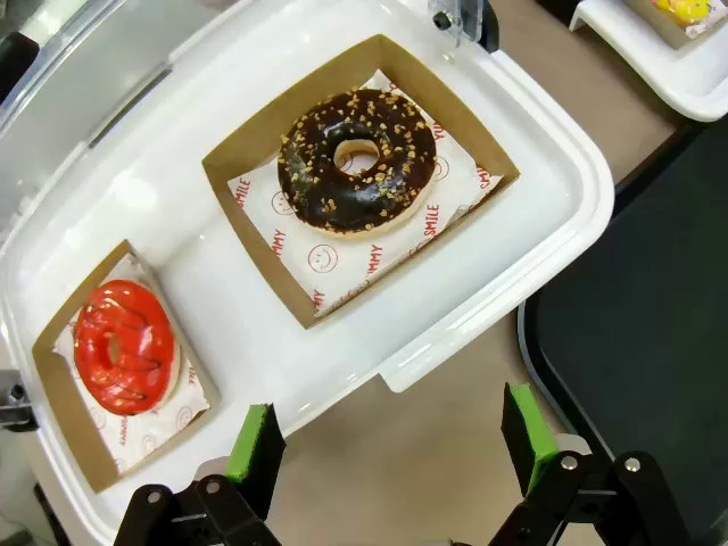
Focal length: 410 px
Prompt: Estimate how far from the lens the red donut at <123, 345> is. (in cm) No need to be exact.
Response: 22 centimetres.

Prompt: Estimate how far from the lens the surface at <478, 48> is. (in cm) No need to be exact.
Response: 22 centimetres.

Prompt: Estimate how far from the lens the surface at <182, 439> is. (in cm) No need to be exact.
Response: 25 centimetres.

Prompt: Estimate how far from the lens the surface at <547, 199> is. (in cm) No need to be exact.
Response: 22 centimetres.

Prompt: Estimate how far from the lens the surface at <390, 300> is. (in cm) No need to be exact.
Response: 24 centimetres.

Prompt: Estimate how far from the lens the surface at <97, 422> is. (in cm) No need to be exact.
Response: 26 centimetres.

